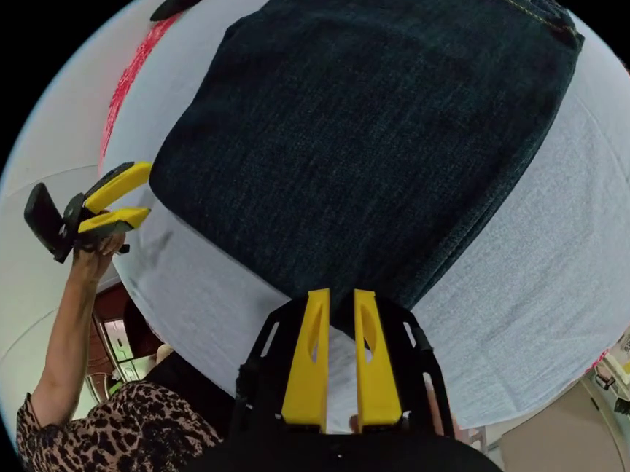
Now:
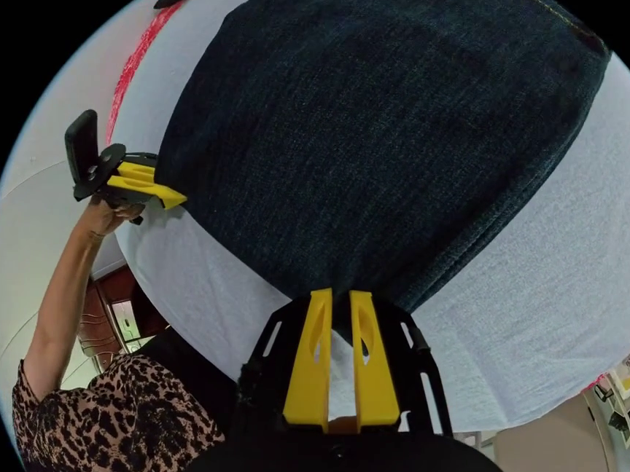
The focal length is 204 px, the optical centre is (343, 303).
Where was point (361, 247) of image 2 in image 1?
[365, 241]
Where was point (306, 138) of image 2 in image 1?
[309, 141]
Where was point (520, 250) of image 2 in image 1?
[513, 236]
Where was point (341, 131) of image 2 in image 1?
[343, 133]
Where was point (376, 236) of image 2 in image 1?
[379, 230]
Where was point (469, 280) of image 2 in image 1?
[468, 269]
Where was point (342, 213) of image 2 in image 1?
[346, 210]
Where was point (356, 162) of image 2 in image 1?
[358, 161]
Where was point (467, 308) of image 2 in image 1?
[468, 296]
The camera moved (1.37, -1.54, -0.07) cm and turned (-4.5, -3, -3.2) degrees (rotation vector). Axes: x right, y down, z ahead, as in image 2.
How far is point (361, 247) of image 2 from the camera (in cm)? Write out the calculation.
In image 1: (365, 241)
Lens distortion: small
Without the rotation = (365, 241) rotated by (4.5, 3, 3.2) degrees = (381, 224)
Shift in y = 224 - 247 = -23 px
Pixels from centre = 224 - 303 = -79 px
Depth = (focal length * move down - pixels from centre * move ahead) / shift = (204 * (-1.54) - (-79) * (-0.07)) / (-23) = (-314.16 - 5.53) / (-23) = -319.69 / (-23) = 13.9 cm
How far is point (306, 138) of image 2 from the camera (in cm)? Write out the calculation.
In image 1: (309, 141)
Lens distortion: too large to triangulate
Depth ~ 11.2 cm
